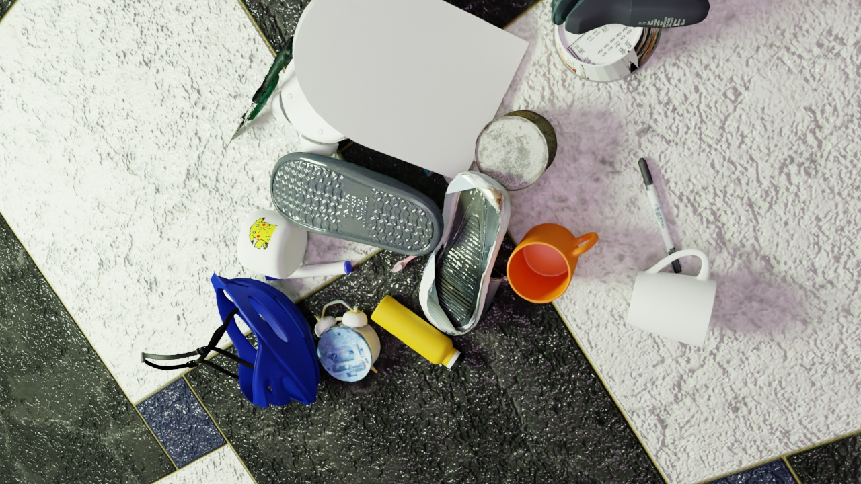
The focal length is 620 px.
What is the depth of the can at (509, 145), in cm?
76.0
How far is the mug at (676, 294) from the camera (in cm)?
74.5
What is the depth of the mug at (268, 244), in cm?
90.4
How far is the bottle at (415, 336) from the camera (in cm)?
89.2
